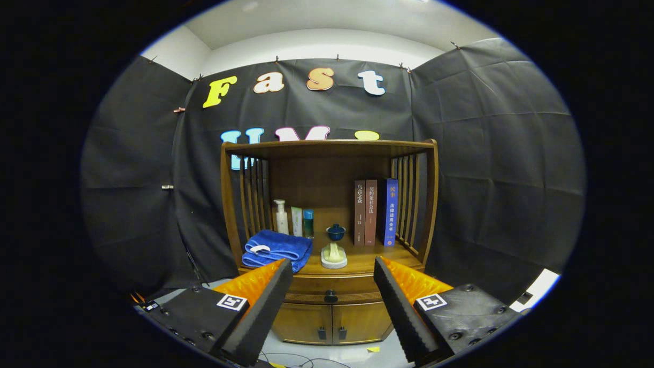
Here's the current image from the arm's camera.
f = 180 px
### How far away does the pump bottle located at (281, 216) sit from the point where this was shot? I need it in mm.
638mm.

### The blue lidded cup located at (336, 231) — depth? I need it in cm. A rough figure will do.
64cm.

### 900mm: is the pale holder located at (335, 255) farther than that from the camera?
No.

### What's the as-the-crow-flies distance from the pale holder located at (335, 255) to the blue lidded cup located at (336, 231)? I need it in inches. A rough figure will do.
8in.

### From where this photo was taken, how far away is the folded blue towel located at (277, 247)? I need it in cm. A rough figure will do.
46cm.

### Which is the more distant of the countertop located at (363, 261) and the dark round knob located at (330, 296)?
The countertop.

